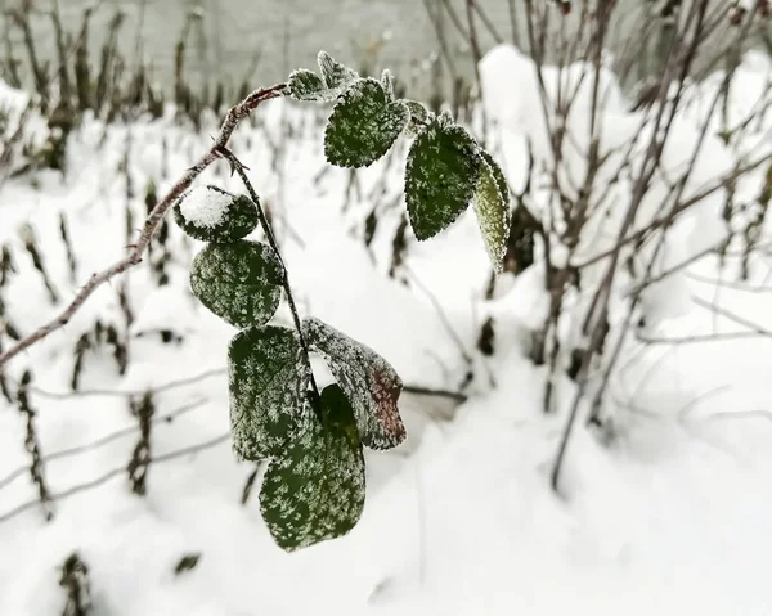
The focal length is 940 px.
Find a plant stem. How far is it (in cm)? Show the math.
Location: (277, 250)
Edges: (225, 147), (318, 399)
Span in the image = √((318 − 225)² + (399 − 147)²) = 269 px
Actual span ≈ 5.0 cm
Distance from the camera = focal length × actual span / span in the image = 940 × 5.0 / 269 = 17.5 cm
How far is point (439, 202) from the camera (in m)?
0.16
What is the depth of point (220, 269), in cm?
17.9
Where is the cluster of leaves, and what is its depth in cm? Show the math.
Location: (283, 353)
Edges: (272, 534), (387, 71)
Span in the image = √((387 − 272)² + (534 − 71)²) = 477 px
Actual span ≈ 9.1 cm
Distance from the camera = focal length × actual span / span in the image = 940 × 9.1 / 477 = 17.9 cm
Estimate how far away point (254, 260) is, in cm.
18.1
